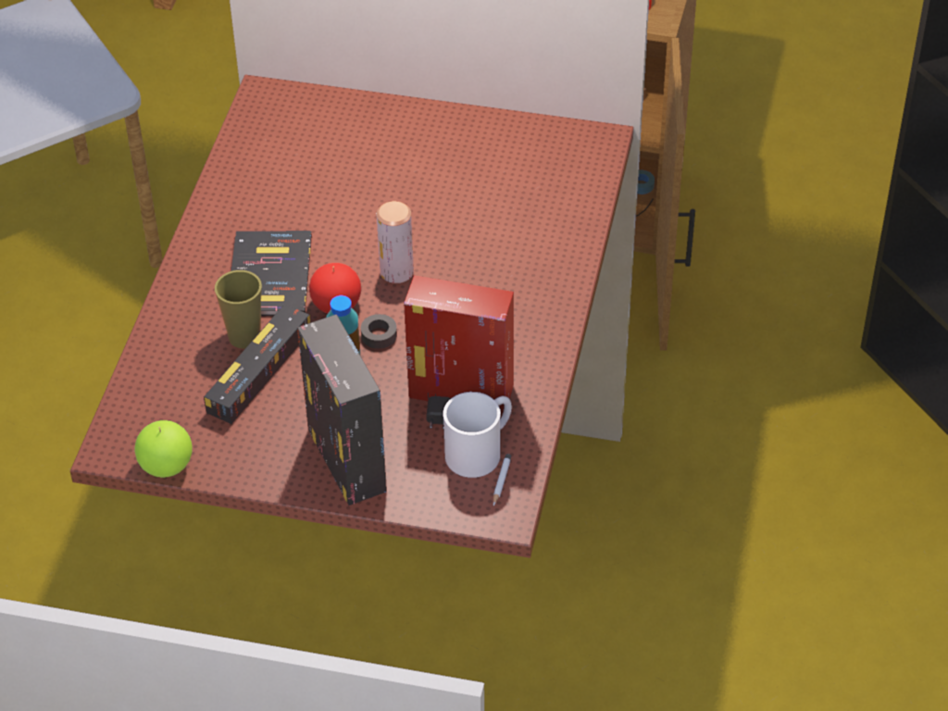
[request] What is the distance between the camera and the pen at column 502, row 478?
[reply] The depth is 3.06 m.
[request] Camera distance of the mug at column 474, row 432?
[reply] The depth is 3.11 m.
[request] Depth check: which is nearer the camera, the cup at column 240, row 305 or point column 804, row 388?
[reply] The cup at column 240, row 305 is closest.
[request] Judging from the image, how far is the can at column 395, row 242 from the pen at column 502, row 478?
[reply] My estimate is 0.44 m.
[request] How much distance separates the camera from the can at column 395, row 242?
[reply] About 3.26 m from the camera.
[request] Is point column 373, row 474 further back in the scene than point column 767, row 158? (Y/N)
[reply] N
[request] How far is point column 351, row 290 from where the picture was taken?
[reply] It's about 3.25 m away.
